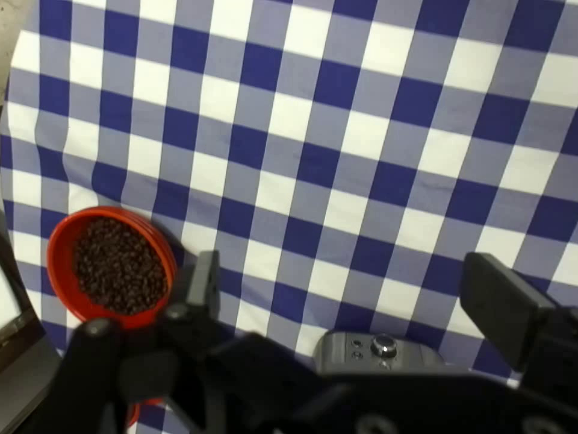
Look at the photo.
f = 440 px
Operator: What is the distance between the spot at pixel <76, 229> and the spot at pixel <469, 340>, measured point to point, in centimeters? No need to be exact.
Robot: approx. 48 cm
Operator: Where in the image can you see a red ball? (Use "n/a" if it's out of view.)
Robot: n/a
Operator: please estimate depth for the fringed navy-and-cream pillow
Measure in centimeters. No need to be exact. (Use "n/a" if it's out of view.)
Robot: n/a
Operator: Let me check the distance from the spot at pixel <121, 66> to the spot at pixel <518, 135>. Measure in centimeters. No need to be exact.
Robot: approx. 42 cm
